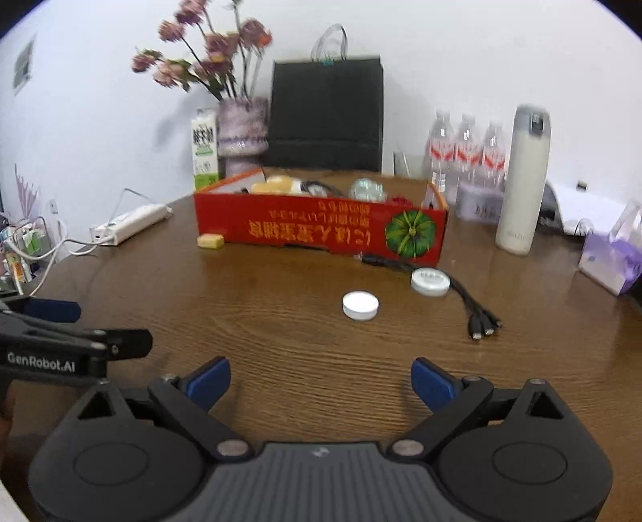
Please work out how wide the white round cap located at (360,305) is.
2.9 cm
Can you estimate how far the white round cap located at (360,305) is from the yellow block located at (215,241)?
22.1 cm
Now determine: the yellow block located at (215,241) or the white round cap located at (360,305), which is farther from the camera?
The yellow block
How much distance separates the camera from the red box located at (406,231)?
31.7 cm
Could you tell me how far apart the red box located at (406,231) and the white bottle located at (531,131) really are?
25.4 cm
